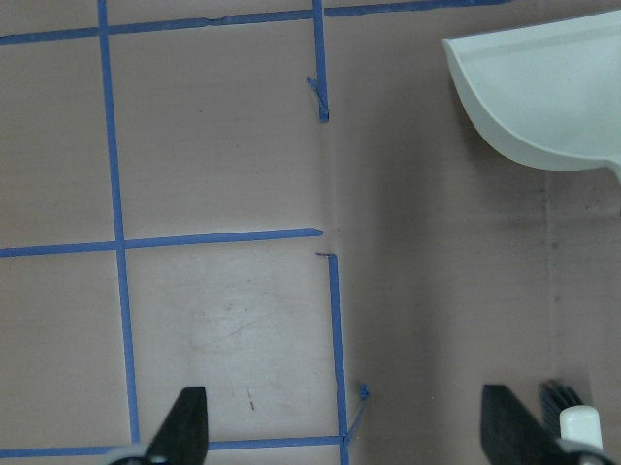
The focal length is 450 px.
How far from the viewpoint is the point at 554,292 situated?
49.8 cm

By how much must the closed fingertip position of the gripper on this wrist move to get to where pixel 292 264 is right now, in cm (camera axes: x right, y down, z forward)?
(-3.5, -2.3, 34.7)

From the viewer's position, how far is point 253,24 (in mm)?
498

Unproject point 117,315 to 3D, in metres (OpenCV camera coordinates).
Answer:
(-0.224, 0.093, 0.516)

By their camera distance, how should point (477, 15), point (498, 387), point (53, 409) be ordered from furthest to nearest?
1. point (53, 409)
2. point (477, 15)
3. point (498, 387)

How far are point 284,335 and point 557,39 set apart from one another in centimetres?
44.3

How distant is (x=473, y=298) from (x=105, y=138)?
0.45 metres

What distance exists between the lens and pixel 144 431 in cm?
52.0

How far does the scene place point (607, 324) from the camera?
1.634 feet

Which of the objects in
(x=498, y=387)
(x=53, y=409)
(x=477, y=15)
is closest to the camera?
(x=498, y=387)

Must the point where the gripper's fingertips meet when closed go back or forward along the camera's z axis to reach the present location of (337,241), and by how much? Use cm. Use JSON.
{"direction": "forward", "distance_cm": 34.4}

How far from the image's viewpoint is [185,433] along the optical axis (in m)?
0.12

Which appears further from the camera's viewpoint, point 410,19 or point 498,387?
point 410,19

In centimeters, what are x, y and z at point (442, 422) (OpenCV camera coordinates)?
(14.7, 21.3, 50.8)

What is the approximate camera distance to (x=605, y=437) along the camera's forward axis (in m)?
0.50

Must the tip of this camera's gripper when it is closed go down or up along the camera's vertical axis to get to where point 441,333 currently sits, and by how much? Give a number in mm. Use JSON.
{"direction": "down", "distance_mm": 54}

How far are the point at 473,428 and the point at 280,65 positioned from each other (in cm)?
46.2

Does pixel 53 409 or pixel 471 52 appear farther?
pixel 53 409

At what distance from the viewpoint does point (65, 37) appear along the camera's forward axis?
19.86 inches

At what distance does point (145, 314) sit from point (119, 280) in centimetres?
4.8

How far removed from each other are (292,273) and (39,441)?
359 mm

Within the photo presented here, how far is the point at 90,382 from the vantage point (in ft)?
1.71

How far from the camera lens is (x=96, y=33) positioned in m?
0.50

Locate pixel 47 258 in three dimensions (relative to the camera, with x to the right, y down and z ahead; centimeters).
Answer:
(-30.5, 2.7, 51.6)

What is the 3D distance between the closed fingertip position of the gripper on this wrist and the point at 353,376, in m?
0.37

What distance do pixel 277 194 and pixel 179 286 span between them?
154mm
